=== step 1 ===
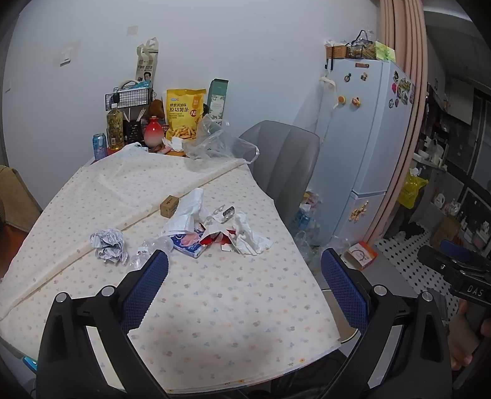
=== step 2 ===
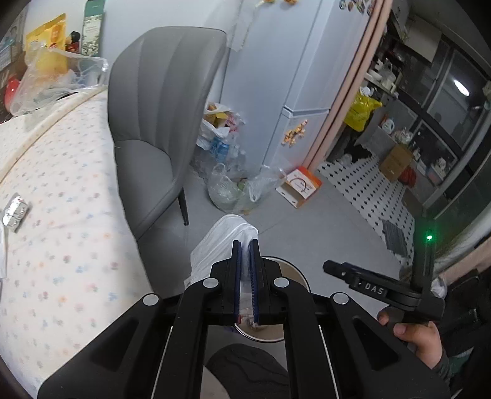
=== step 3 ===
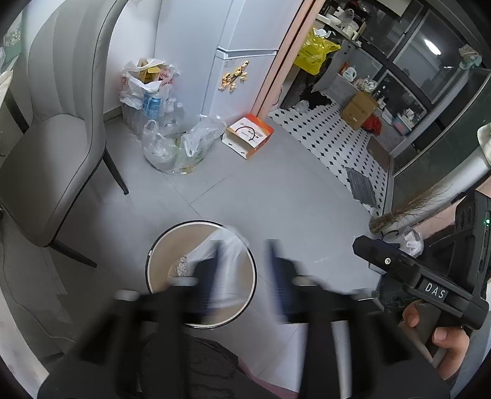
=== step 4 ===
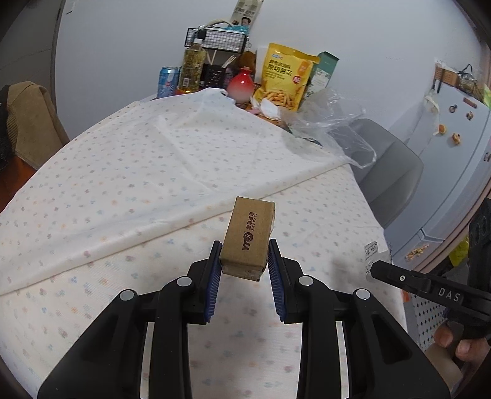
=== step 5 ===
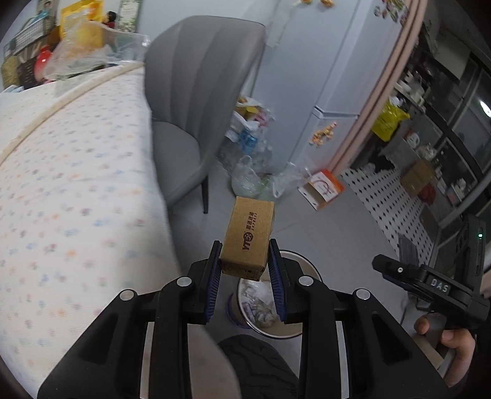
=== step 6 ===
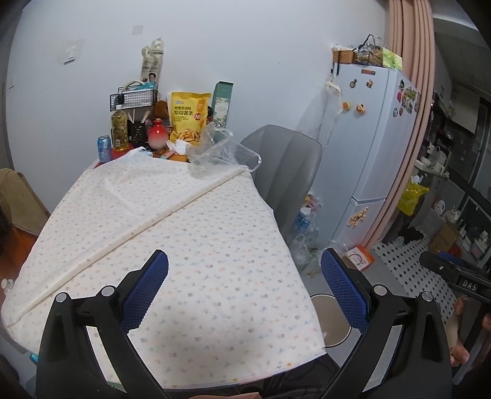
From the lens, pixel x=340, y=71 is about 100 centimetres away.
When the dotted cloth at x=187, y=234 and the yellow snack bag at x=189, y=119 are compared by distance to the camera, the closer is the dotted cloth.
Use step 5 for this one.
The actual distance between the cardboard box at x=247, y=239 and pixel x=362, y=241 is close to 133 centimetres.
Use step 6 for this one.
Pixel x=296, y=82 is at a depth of 109 centimetres.
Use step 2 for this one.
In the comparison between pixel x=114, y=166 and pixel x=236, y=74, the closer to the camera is pixel x=114, y=166.
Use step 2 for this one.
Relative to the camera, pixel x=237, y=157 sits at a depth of 110 centimetres.
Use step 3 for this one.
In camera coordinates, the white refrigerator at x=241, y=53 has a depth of 65 centimetres.
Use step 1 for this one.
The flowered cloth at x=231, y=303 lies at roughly 26 centimetres from the camera.
